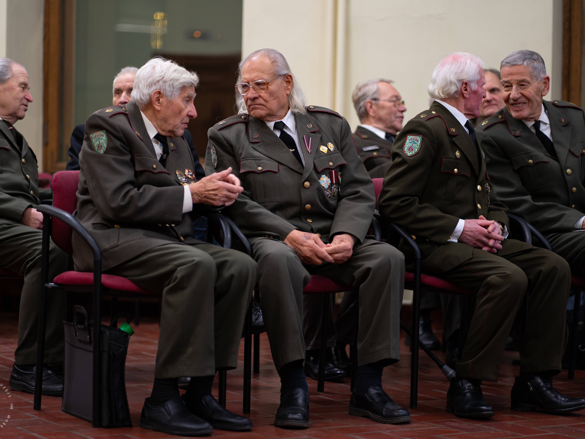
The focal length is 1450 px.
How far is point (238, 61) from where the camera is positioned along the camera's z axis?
456 inches

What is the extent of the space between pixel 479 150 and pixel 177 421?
2.32m

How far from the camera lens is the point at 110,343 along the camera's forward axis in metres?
4.91

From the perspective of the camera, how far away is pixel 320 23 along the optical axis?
34.8 feet

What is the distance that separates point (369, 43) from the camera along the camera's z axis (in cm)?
1053

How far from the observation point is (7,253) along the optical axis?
632 cm

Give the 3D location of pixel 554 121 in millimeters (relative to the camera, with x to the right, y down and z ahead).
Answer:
(1310, -490, 7269)

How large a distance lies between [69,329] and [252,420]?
0.75 m

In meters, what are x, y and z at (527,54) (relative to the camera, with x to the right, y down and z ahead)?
(1.17, -0.83, 7.26)

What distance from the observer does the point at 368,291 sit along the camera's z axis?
553 cm

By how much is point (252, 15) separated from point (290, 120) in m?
4.48

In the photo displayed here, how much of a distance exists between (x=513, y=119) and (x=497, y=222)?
105cm

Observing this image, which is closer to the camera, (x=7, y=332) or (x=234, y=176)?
(x=234, y=176)

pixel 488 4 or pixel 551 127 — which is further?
pixel 488 4

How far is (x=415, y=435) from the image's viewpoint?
4.93 metres

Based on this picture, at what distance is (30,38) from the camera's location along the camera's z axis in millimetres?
11523

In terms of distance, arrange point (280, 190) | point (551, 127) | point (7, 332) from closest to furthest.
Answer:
point (280, 190)
point (551, 127)
point (7, 332)

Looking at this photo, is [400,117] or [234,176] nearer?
[234,176]

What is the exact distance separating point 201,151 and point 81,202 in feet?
20.2

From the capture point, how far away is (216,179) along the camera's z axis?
539 cm

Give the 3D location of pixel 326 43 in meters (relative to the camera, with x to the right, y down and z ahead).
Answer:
(0.25, -1.28, 10.55)

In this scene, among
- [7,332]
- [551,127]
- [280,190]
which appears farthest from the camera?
[7,332]

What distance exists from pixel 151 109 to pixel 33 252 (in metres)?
0.96
